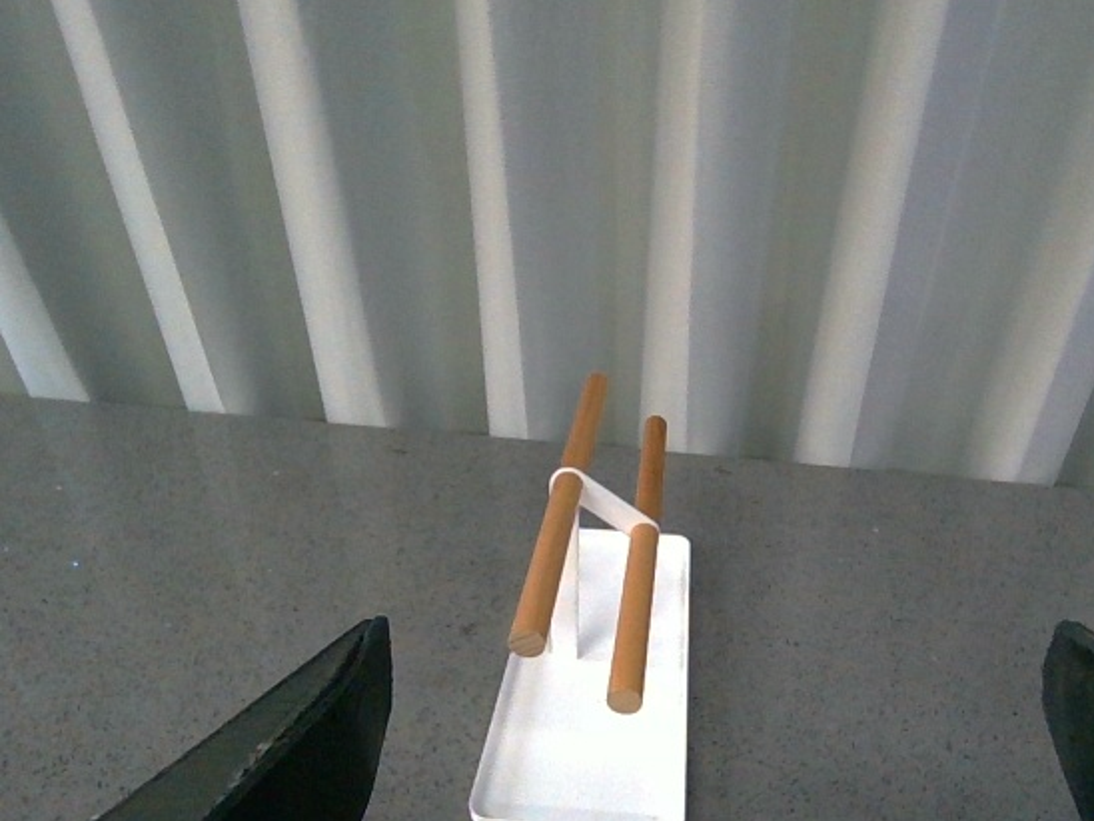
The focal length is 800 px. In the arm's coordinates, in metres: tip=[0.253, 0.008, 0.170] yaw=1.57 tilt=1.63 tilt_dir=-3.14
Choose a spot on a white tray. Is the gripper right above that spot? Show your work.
White tray: pixel (569, 768)
Where the gripper would land: below the image
Gap right in the image ≈ -0.038 m
Gap up in the image ≈ 0.229 m
Image right, in the arm's axes = (cos(yaw), sin(yaw)) = (cos(1.57), sin(1.57)) = (0.001, 1.000)
Image up, in the arm's axes = (-sin(yaw), cos(yaw)) = (-1.000, 0.001)
Move = gap right · image right + gap up · image up = -0.038 · (0.001, 1.000) + 0.229 · (-1.000, 0.001) = (-0.229, -0.038) m
Target = tip + move = (0.253, 0.008) + (-0.229, -0.038) = (0.024, -0.030) m
Distance to move = √((-0.229)² + (-0.038)²) = 0.232 m
Lined up (within 0.02 m)? 0.232 ≥ 0.02, so no
